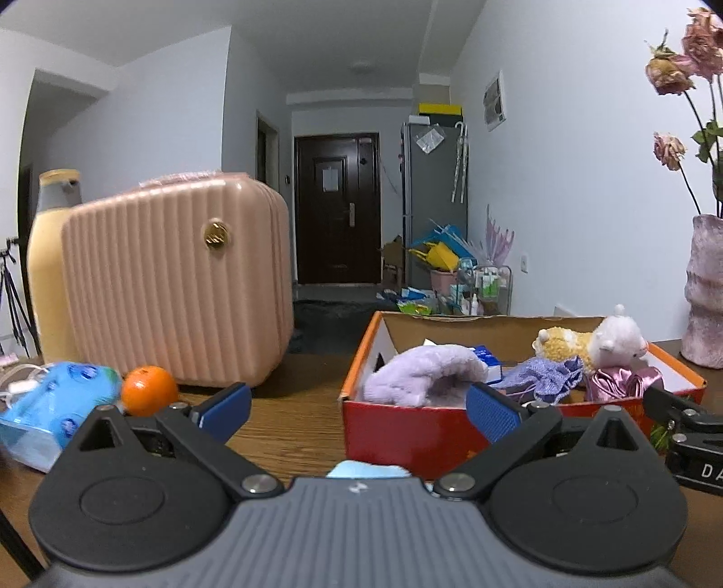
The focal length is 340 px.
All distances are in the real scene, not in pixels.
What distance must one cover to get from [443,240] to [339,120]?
279.9 cm

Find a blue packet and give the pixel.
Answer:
(49, 407)

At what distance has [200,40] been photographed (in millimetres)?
2018

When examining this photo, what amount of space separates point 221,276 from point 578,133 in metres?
1.351

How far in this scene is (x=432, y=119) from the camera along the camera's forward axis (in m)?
2.663

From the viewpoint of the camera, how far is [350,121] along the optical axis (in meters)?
4.198

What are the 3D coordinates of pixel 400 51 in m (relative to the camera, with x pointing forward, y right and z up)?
(2.722, 0.412, 2.540)

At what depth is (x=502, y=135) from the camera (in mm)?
1793

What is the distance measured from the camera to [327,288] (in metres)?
4.666

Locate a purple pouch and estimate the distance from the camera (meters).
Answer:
(542, 377), 0.272 meters

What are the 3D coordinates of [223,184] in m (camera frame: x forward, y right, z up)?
(0.296, -0.133, 0.114)

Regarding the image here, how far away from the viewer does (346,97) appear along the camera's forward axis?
12.670 feet

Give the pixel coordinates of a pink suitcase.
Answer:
(176,280)

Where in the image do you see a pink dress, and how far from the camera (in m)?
(612, 384), 0.263 m

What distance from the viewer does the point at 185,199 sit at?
29.6 cm

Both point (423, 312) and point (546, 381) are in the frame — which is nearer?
point (546, 381)

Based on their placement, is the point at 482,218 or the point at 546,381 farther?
the point at 482,218

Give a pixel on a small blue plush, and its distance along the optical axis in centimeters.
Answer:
(366,470), 19.9 centimeters

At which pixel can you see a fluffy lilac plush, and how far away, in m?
[424, 377], 0.221 m

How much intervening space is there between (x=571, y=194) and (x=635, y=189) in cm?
40.6

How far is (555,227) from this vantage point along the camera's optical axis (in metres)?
1.302

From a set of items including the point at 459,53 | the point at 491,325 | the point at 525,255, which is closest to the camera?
the point at 491,325

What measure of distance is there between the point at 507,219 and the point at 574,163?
80.8 centimetres
